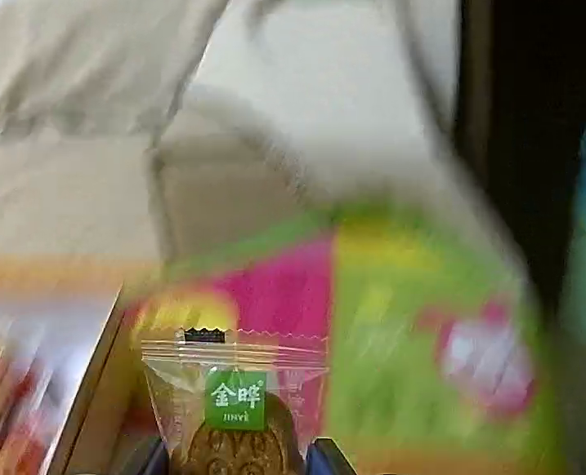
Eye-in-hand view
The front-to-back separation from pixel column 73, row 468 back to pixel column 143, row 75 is 0.743 metres.
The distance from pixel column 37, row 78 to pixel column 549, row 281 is 1.096 metres.
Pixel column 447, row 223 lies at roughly 0.492 metres from the camera.
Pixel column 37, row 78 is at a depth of 1.052 metres.
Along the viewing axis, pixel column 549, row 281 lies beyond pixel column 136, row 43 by 0.179 metres.
